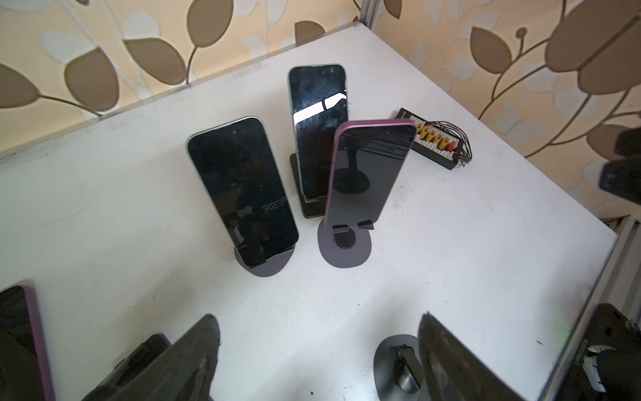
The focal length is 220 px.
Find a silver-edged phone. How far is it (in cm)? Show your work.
Position in the image: (242, 190)
Opposite edges: (216, 210), (283, 187)
Apparent size = sqrt((283 - 216)^2 + (210 - 187)^2) = 71 px
Physical size: about 7.0 cm
Depth = focal length * physical size / apparent size = 220 * 7.0 / 71 = 21.7 cm
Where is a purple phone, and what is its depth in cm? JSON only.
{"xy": [367, 173], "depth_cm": 22.1}
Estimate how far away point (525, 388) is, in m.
0.28
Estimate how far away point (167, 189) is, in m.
0.34
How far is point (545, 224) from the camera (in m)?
0.39
